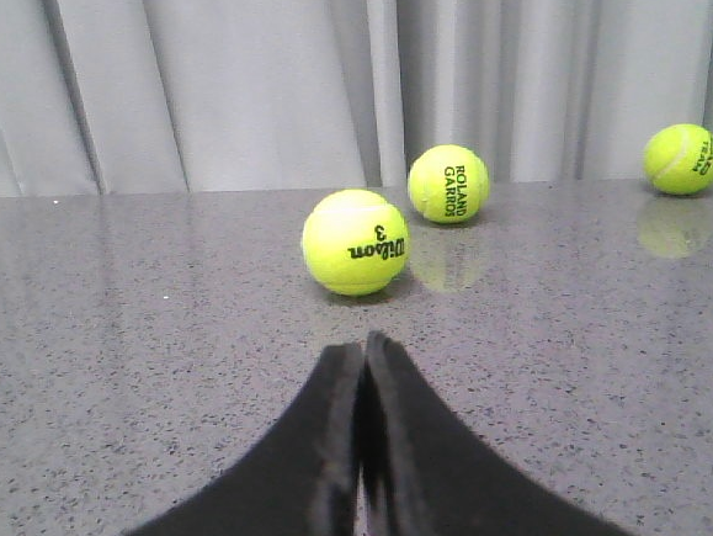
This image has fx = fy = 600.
Q1. What is the depth value of pixel <294, 232> (cm)? No need to be exact.
A1. 53 cm

Q2. Range to the grey curtain located at <251, 74> (cm)? No need to be exact.
A2. 62 cm

Q3. Pixel <294, 232> and pixel <451, 484>: distance (cm)? No need to be exact.
A3. 47 cm

Q4. Estimate the distance from the camera to pixel <36, 431>. Report lengths in cm. No need to be exact.
A4. 28 cm

Q5. what is distance between the grey curtain located at <251, 74> and the Head ball located at <681, 159>
Report lengths in cm. No need to be exact.
A5. 42 cm

Q6. Assess if pixel <388, 398> is at a larger distance from the camera than the Head ball located at <681, 159>.
A6. nope

Q7. At what distance from the camera does the Wilson ball located at <355, 240> appear (cm)? No need to be exact.
A7. 36 cm

